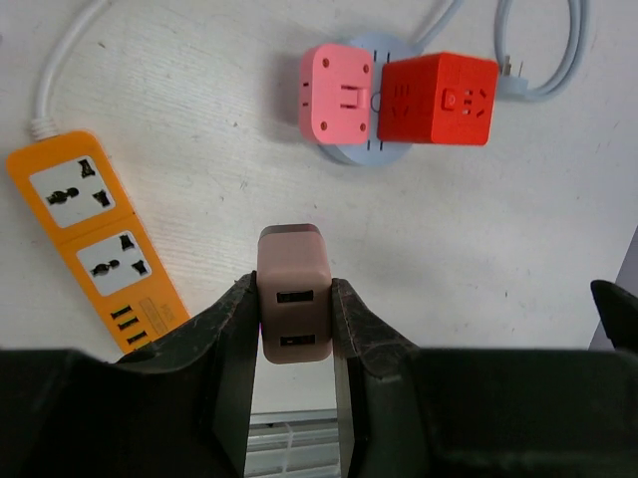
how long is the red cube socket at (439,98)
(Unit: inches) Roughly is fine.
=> 3 in end to end.
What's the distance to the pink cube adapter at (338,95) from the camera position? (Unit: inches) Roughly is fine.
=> Somewhere near 11 in.
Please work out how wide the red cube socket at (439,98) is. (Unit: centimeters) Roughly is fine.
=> Probably around 6 cm.
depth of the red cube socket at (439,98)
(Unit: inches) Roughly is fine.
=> About 10 in from the camera.
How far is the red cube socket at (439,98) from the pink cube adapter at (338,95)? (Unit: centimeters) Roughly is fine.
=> Roughly 7 cm in a straight line.
